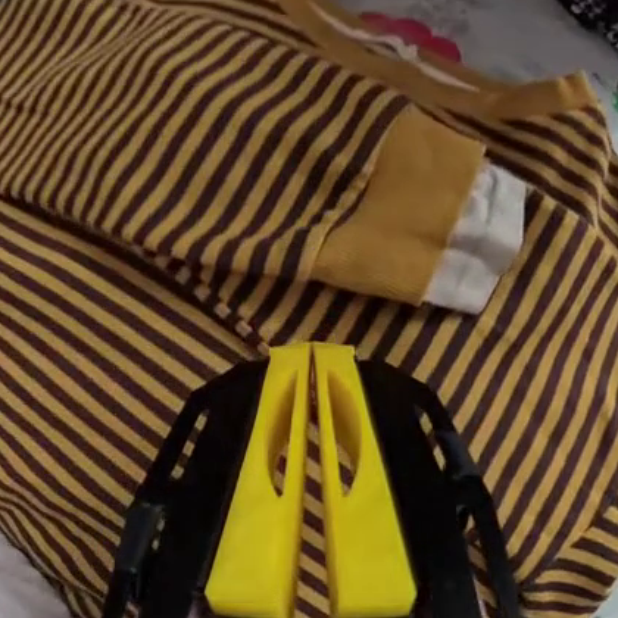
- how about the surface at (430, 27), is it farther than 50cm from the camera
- Nope
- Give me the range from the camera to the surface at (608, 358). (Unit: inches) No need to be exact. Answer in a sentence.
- From where the picture was taken, the surface at (608, 358) is about 6in away.
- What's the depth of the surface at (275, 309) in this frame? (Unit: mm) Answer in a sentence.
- The camera sees the surface at (275, 309) at a depth of 170mm.
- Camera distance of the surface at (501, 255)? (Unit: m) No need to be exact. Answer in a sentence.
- In camera coordinates, the surface at (501, 255) has a depth of 0.16m.
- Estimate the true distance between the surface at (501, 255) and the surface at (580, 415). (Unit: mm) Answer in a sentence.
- The surface at (580, 415) lies at a distance from the surface at (501, 255) of about 78mm.
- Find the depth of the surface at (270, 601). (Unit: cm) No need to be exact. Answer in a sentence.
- The estimated depth of the surface at (270, 601) from the camera is 5cm.
